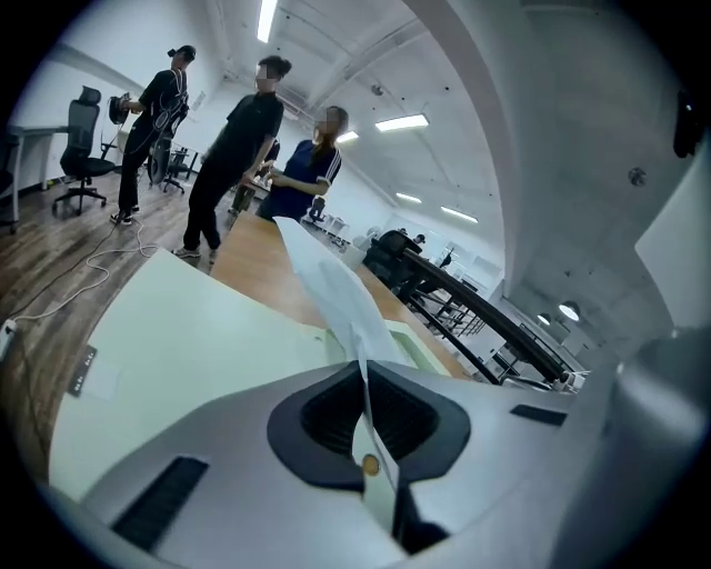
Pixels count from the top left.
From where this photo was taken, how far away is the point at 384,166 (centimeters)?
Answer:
approximately 504.6 cm
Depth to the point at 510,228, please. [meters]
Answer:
approximately 1.767 m
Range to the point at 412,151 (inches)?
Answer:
approximately 142.3 in
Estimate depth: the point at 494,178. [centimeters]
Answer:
approximately 270.4 cm
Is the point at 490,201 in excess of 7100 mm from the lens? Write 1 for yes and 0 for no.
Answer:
0
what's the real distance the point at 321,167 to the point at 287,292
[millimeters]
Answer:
approximately 951 mm
